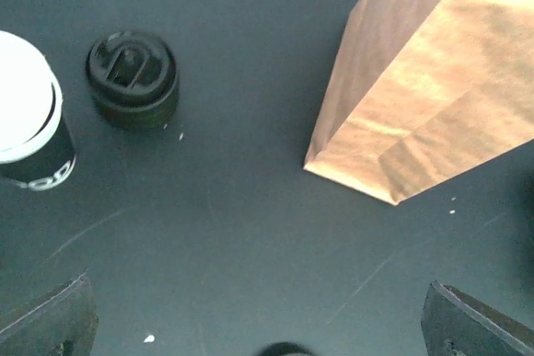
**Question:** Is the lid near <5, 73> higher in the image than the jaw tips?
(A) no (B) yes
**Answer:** B

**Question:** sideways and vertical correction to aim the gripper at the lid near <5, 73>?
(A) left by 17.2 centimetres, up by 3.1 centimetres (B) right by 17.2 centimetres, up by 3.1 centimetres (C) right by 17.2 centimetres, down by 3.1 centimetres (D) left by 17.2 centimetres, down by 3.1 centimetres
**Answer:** A

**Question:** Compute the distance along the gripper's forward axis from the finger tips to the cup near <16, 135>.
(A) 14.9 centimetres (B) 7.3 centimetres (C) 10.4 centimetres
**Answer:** A

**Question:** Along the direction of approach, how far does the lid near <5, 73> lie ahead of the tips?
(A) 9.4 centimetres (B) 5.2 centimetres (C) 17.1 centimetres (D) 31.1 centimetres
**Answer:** C

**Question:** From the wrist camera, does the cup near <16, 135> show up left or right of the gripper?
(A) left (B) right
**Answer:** A

